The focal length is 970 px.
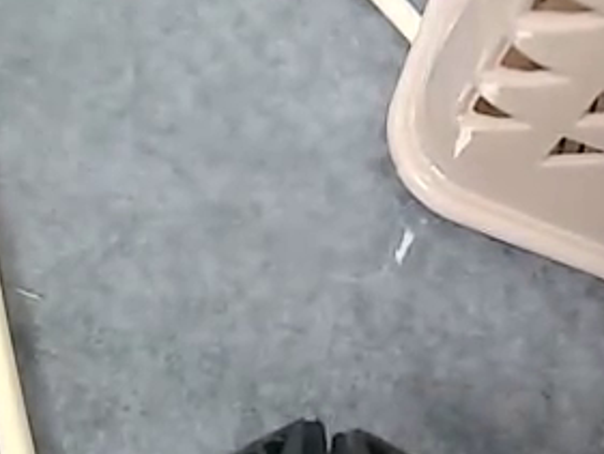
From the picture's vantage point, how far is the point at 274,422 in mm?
177

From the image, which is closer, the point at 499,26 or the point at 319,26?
the point at 499,26

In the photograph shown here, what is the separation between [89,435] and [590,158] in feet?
0.323

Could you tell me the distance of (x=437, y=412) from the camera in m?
0.180

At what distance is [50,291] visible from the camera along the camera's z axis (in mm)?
184

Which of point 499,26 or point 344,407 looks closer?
point 499,26

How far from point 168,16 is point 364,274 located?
0.221 ft

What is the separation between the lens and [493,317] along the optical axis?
187 mm

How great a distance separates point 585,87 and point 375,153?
0.218 feet

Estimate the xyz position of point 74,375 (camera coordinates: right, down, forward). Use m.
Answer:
(-0.041, 0.027, 0.179)

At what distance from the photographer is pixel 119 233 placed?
188 millimetres

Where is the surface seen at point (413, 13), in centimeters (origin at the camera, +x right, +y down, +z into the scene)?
(2.4, -4.5, 20.8)

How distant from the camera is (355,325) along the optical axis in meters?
0.185

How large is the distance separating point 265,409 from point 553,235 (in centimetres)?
6.2

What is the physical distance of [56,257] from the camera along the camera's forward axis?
0.186 m

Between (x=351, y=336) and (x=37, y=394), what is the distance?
57mm

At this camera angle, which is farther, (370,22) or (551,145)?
(370,22)

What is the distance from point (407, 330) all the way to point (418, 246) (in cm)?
1.7

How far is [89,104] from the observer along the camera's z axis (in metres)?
0.198

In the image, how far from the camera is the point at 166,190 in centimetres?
19.2

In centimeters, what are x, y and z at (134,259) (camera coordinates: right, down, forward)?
(-3.1, 0.6, 18.7)
